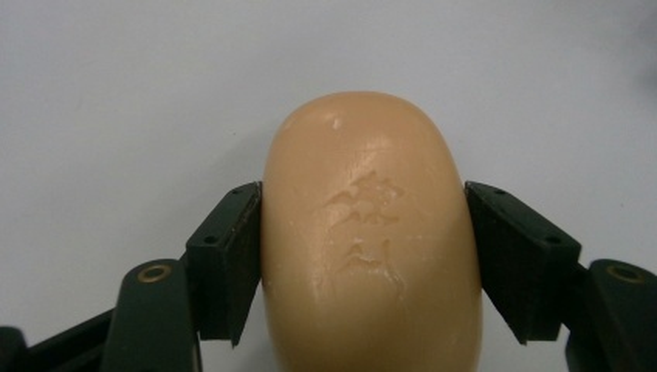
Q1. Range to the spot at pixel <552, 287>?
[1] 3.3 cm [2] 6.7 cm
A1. 2

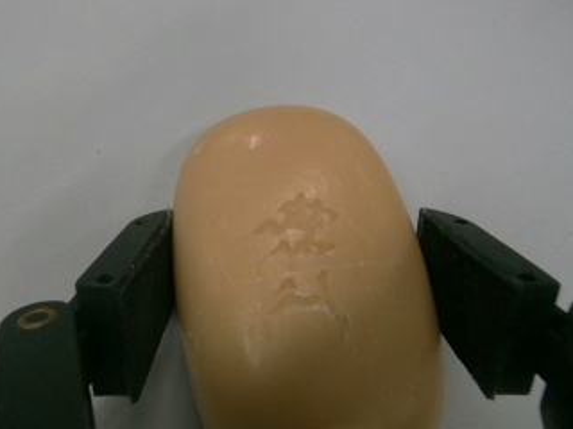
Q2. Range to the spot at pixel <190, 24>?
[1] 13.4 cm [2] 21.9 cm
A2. 1

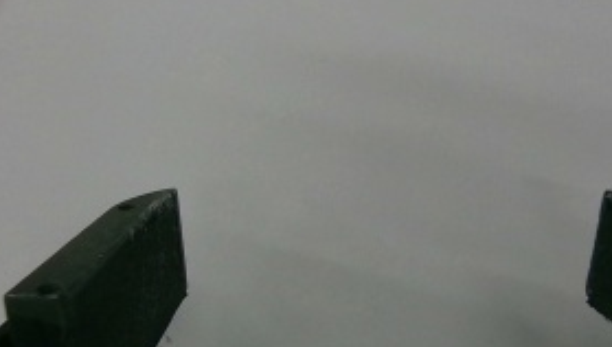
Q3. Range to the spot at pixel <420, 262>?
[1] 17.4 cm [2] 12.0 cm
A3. 2

